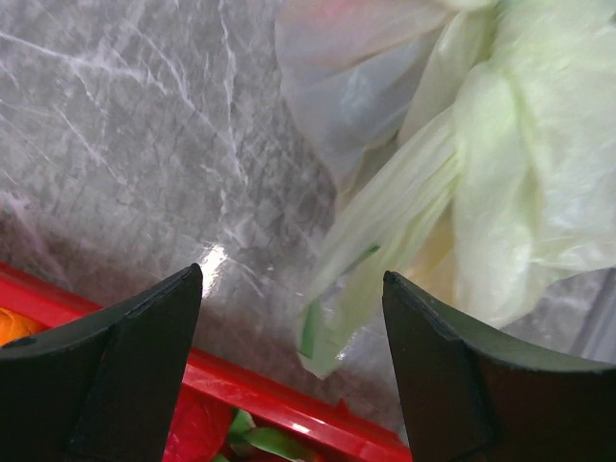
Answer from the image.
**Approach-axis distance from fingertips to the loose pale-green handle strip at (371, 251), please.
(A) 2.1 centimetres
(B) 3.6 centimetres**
A

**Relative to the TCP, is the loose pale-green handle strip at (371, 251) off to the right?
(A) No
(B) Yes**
B

